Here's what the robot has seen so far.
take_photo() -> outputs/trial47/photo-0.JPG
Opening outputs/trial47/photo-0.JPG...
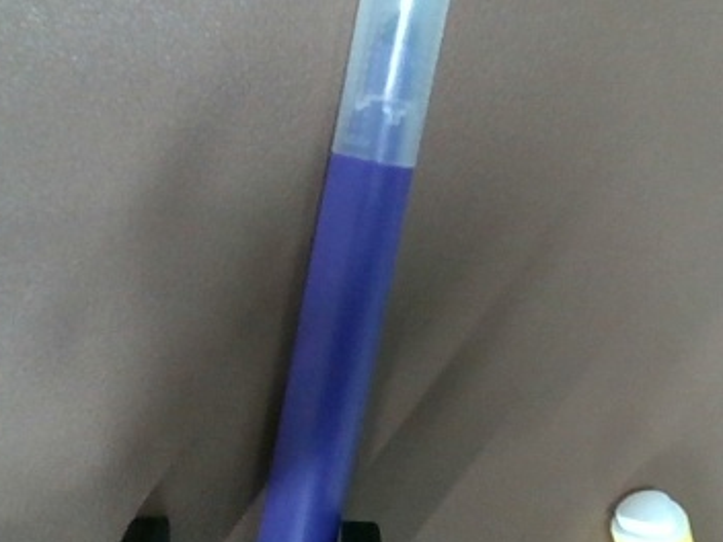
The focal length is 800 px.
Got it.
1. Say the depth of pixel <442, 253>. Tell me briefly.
Maybe 15.5 centimetres.
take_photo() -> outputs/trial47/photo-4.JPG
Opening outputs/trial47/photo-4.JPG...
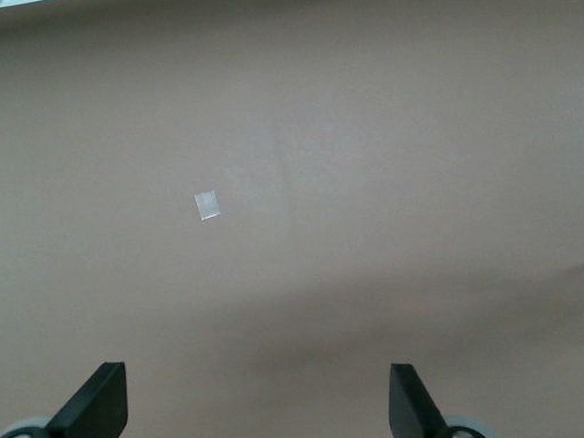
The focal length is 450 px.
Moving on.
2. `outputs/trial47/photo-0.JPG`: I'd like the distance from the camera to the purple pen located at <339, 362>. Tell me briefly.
It's roughly 14.1 centimetres from the lens.
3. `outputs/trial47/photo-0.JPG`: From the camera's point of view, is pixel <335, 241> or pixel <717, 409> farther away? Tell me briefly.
Looks like pixel <717, 409>.
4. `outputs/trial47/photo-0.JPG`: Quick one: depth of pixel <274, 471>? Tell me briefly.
Roughly 14.9 centimetres.
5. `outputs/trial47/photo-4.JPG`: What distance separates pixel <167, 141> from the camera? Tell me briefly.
About 52.5 centimetres from the camera.
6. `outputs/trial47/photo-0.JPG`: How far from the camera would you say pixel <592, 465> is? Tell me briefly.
17.3 centimetres.
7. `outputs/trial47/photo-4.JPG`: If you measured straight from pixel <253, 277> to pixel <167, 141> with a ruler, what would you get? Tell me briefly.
Looks like 19.0 centimetres.
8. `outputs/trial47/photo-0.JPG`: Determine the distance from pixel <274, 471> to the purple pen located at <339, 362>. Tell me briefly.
I get 2.6 centimetres.
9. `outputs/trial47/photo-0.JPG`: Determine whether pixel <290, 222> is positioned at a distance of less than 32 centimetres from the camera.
Yes.
